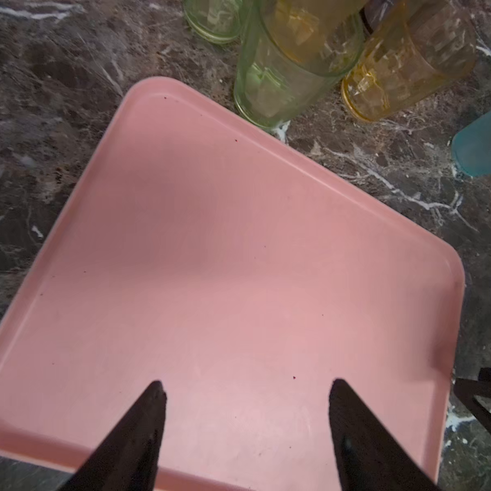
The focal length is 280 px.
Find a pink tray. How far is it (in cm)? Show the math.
Position in the image: (224, 275)
Endpoints: (44, 244), (438, 460)
Size in the image = √((438 − 44)² + (460 − 244)²) = 449 px
True size ≈ 40.0 cm
Distance from the camera = focal length × true size ÷ size in the image = 280 × 40.0 ÷ 449 = 24.9 cm
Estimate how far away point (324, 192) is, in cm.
27.7
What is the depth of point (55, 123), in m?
0.211
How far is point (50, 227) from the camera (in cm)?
20.1
